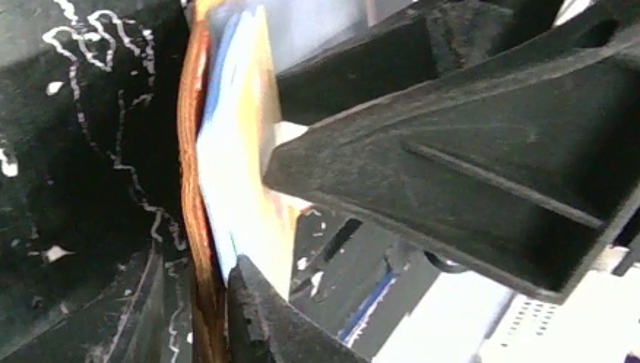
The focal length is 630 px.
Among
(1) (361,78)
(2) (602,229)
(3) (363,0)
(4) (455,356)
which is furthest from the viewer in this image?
(4) (455,356)

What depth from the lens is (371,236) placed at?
35.1cm

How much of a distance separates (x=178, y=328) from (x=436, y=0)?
0.439ft

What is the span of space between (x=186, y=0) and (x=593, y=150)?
10.9 cm

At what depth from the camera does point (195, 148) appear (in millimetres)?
148

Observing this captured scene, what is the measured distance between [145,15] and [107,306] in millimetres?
83

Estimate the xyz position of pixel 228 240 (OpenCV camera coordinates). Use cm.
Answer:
(-2.3, 1.4, 15.2)

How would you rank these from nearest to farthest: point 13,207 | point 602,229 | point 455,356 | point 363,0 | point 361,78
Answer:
point 13,207 < point 602,229 < point 361,78 < point 363,0 < point 455,356

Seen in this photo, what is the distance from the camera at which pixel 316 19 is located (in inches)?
8.72

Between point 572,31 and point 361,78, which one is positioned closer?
point 572,31

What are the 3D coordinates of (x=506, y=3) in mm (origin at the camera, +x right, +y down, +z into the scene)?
(54, -52, 200)

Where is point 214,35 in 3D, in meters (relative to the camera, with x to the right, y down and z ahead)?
(-0.028, -0.038, 0.163)

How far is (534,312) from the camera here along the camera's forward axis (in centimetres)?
81.9

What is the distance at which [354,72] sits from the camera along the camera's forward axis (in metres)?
0.204

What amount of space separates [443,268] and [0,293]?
1.237 feet

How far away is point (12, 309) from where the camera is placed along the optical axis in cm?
14.3

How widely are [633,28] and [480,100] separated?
0.033 metres

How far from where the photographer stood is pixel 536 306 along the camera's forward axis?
824 millimetres

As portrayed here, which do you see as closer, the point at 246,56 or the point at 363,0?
the point at 246,56

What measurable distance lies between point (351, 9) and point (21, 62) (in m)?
0.141

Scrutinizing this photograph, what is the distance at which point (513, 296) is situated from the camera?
0.843 metres

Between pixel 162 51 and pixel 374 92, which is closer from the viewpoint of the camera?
pixel 162 51

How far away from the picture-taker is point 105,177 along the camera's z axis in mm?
159
